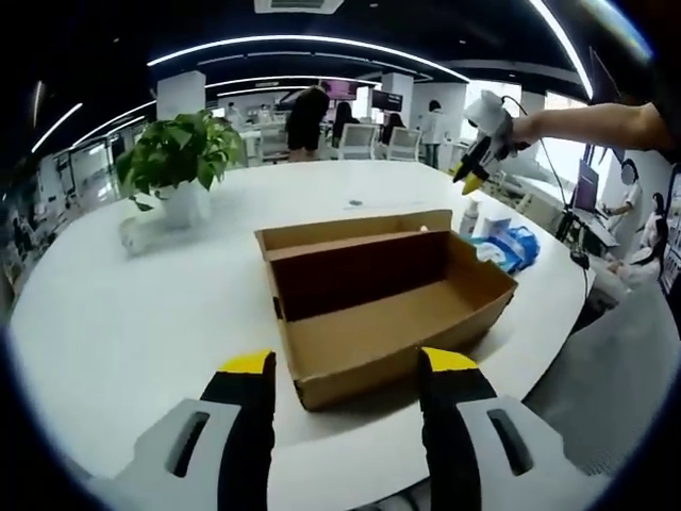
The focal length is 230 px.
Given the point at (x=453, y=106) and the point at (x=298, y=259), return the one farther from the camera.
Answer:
the point at (x=453, y=106)
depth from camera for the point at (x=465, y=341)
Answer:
242 millimeters
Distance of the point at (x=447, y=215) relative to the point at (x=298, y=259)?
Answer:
262 millimeters
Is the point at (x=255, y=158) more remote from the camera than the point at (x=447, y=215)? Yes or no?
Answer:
yes
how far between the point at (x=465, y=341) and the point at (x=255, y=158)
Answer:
3436 millimeters
